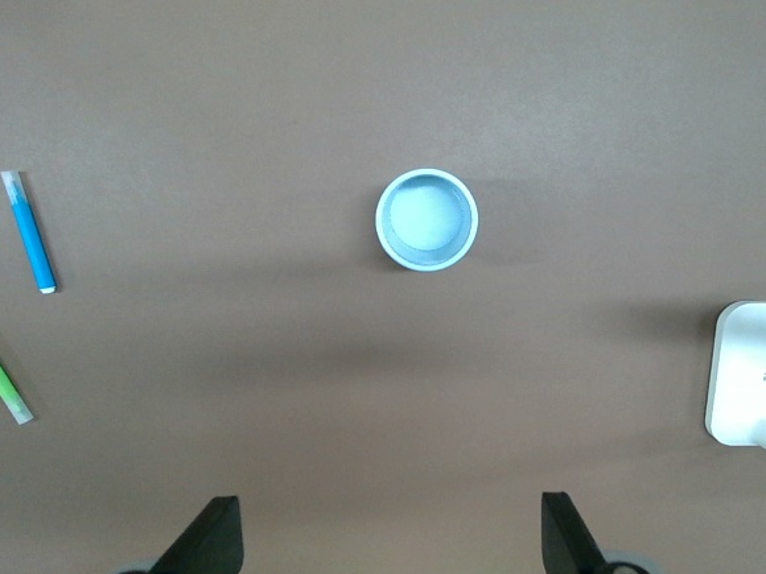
How would the gripper need to translate, in its own coordinates, for its tips to touch the pale blue cup (meters)? Answer: Your fingertips get to the pale blue cup if you move the hand 0.016 meters right, 0.128 meters up and 0.389 meters forward.
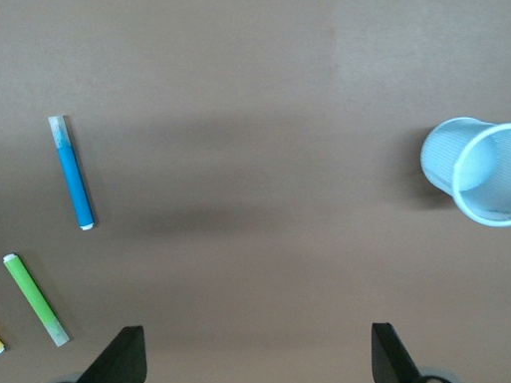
How would the gripper need to translate, in its own coordinates, for its tips to touch the pale blue cup (meters)? Answer: Your fingertips get to the pale blue cup if you move the hand 0.236 meters right, 0.054 meters up and 0.240 meters forward.
